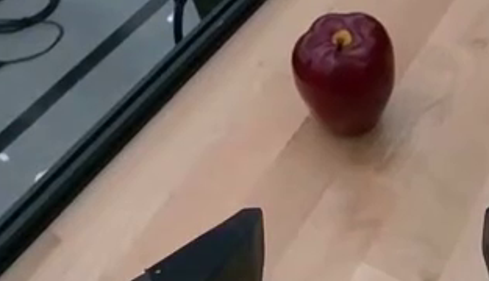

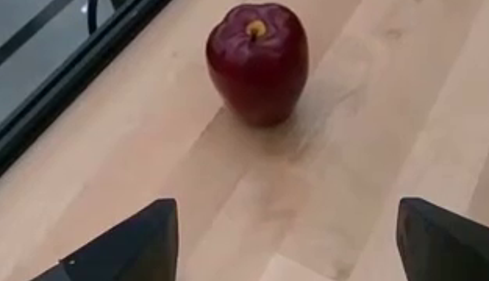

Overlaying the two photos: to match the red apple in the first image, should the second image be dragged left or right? right
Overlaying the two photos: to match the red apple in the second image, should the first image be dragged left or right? left
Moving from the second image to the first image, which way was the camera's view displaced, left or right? left
